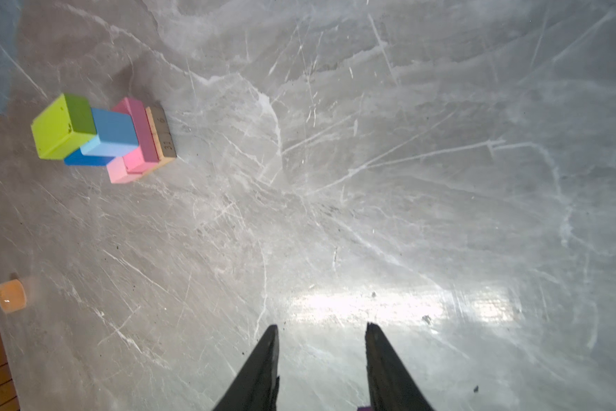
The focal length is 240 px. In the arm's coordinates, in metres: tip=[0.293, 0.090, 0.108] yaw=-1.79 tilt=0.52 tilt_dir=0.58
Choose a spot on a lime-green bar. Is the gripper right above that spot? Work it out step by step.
Lime-green bar: at (62, 128)
Spot straight below the gripper: (367, 258)
Offset right in the image ≈ -0.226 m
Offset up in the image ≈ 0.094 m
Image right, in the arm's axes = (cos(yaw), sin(yaw)) = (cos(-1.79), sin(-1.79)) = (-0.217, -0.976)
Image up, in the arm's axes = (-sin(yaw), cos(yaw)) = (0.976, -0.217)
Move = offset right · image right + offset up · image up = -0.226 · (-0.217, -0.976) + 0.094 · (0.976, -0.217) = (0.141, 0.200) m
Target = tip + move = (0.293, 0.090) + (0.141, 0.200) = (0.434, 0.290) m
Length of the move = √(0.141² + 0.200²) = 0.245 m
Lined up (within 0.02 m)? 0.245 ≥ 0.02, so no
